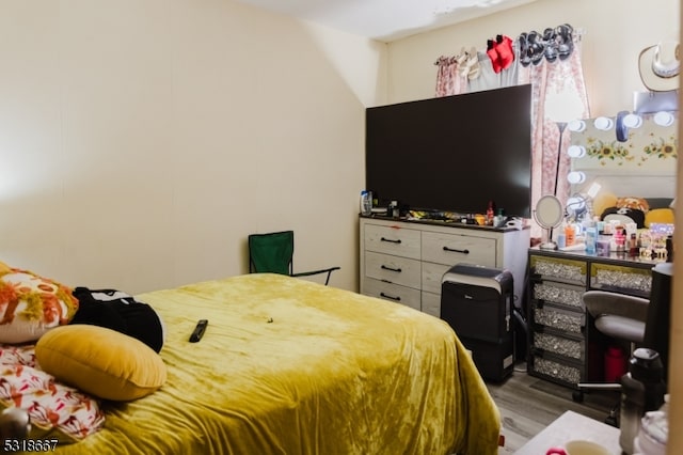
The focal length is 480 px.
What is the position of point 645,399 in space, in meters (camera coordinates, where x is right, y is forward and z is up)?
(0.78, 1.23, -0.44)

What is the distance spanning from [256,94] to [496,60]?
1856 millimetres

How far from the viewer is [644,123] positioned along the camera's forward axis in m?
2.99

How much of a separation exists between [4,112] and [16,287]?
160 centimetres

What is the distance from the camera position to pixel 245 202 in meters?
3.70

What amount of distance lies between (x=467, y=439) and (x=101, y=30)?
3.03 m

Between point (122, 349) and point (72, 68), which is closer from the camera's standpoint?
point (122, 349)

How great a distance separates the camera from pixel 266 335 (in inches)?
77.0

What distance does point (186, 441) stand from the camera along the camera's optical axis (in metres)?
1.27

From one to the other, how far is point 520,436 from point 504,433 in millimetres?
79

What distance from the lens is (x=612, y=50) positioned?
3.19 metres

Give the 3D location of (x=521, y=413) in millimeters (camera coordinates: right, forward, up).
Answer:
(1009, 2699, -1045)

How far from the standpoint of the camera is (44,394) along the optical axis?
4.03ft

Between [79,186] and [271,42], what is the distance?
1813 millimetres

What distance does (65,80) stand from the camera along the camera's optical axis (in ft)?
9.20

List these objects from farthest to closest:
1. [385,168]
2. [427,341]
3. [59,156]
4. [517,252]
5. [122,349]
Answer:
[385,168], [517,252], [59,156], [427,341], [122,349]

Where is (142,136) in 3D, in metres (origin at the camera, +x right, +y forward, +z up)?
(-1.30, 3.14, 0.60)

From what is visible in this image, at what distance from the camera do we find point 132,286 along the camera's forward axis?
3.16 m

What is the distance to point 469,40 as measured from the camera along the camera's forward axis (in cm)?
401

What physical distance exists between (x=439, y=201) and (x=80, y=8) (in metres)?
2.86

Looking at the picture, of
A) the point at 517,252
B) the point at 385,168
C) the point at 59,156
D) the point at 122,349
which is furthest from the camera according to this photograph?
the point at 385,168

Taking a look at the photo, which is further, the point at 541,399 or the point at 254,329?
the point at 541,399

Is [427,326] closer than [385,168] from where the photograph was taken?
Yes
